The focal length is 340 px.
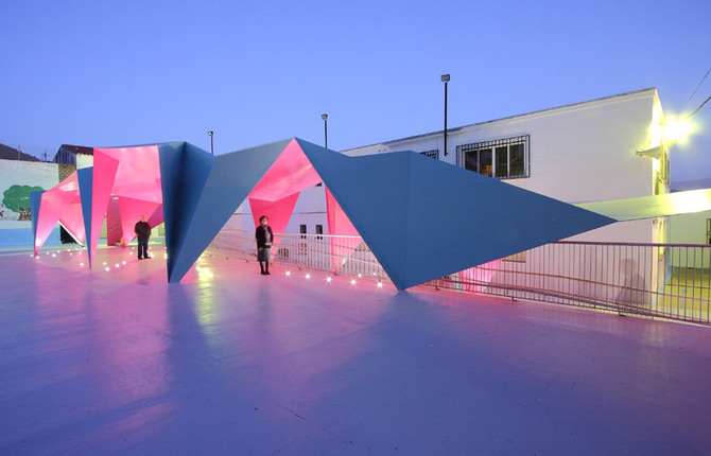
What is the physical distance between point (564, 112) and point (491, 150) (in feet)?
7.93

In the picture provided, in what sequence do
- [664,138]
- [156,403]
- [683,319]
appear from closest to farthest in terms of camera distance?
[156,403] < [683,319] < [664,138]

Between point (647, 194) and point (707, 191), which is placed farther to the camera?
point (647, 194)

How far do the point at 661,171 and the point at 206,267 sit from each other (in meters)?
15.3

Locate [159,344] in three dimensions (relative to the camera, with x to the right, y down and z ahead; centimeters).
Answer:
(-220, 130, 379)

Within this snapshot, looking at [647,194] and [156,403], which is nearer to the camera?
[156,403]

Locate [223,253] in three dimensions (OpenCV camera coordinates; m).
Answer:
(-6.17, 1.21, 15.75)

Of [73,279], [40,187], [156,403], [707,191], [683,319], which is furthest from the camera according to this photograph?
[40,187]

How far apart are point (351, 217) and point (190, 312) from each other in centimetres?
319

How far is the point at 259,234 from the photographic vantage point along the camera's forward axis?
8.83 meters

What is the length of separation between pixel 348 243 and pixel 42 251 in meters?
17.0

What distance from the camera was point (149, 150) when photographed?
29.7 ft

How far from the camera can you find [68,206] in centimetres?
1597

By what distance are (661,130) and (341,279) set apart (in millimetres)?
10580

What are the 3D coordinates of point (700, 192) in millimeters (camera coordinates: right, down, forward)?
(6202, -638, 6059)

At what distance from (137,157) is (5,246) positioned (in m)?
18.9

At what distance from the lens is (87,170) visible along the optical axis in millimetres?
10539

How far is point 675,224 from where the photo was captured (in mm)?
20094

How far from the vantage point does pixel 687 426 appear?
2.23 metres

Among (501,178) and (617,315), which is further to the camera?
(501,178)

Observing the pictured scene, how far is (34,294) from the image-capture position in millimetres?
6668

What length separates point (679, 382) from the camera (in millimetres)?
2861

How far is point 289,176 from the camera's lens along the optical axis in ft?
32.8
